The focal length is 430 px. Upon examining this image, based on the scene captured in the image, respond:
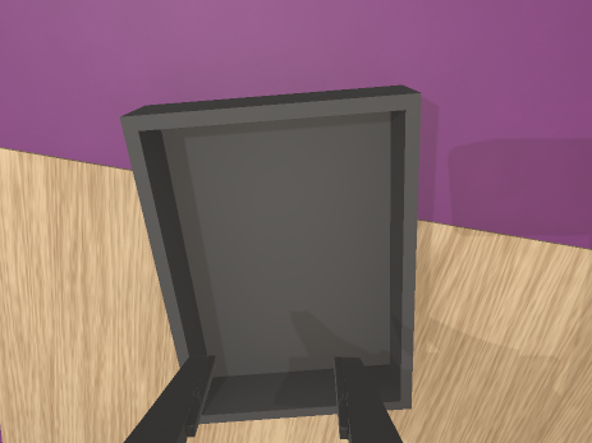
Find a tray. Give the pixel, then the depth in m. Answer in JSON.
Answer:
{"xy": [284, 241], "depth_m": 0.196}

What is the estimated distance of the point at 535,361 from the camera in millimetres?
227

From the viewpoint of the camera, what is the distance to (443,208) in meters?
0.20

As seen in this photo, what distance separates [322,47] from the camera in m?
0.17

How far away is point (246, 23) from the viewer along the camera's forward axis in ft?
0.54

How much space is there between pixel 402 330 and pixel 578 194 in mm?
101

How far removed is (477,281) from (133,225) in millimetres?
164

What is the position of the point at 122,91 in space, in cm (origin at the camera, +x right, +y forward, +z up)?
(-7.0, 17.5, 5.2)

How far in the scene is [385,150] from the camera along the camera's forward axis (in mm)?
180

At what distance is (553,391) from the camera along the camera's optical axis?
23.6cm

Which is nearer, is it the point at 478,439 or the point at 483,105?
the point at 483,105

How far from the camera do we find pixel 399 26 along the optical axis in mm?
166

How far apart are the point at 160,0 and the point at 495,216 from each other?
16.6cm

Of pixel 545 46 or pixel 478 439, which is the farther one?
pixel 478 439

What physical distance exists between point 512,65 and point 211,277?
0.16 m

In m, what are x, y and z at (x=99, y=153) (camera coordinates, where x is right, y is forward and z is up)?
(-0.083, 0.185, 0.029)

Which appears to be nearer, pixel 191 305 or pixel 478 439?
pixel 191 305

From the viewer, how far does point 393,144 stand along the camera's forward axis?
0.17 metres
